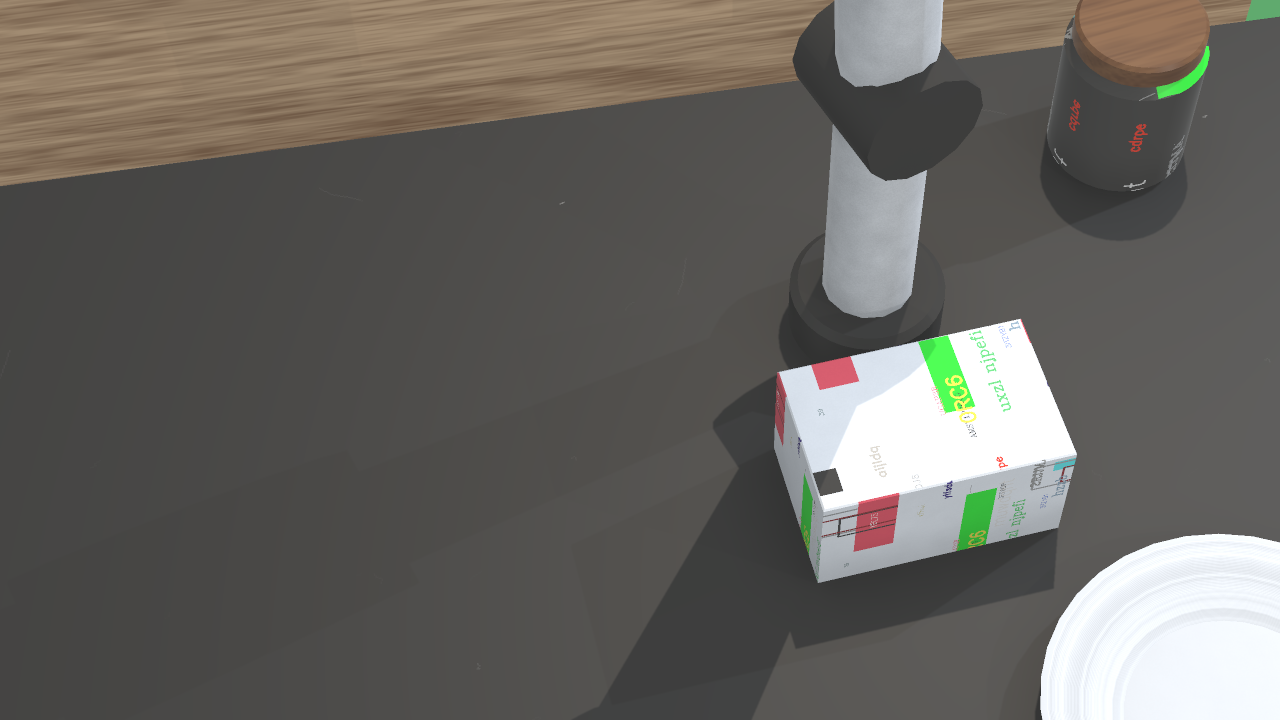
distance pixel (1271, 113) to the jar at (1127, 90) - 14.0 centimeters.
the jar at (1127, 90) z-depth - 114.8 centimeters.
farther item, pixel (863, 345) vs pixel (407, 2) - Pixel (407, 2).
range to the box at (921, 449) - 104.8 centimeters.
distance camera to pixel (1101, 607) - 106.3 centimeters.
